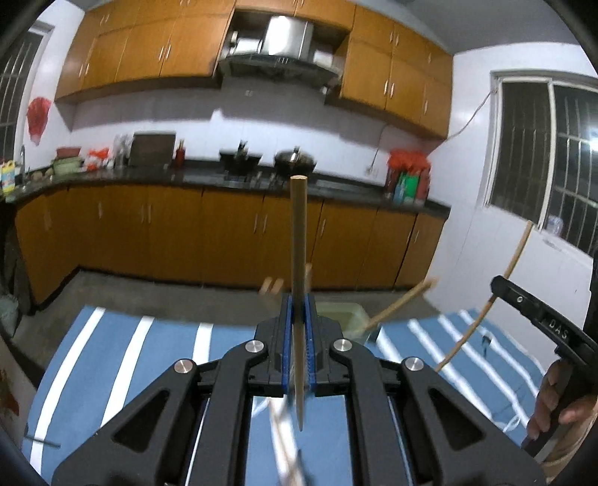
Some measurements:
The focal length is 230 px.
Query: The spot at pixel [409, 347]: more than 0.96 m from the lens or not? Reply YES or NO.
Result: NO
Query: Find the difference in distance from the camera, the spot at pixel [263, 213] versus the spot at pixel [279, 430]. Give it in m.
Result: by 1.19 m
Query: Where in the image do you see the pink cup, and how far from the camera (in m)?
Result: This photo doesn't show any pink cup.
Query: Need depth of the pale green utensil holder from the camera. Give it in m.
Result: I'd say 0.35 m.
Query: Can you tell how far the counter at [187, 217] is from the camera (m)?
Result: That's 1.35 m.
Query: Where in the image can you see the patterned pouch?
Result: I can't find the patterned pouch in this picture.
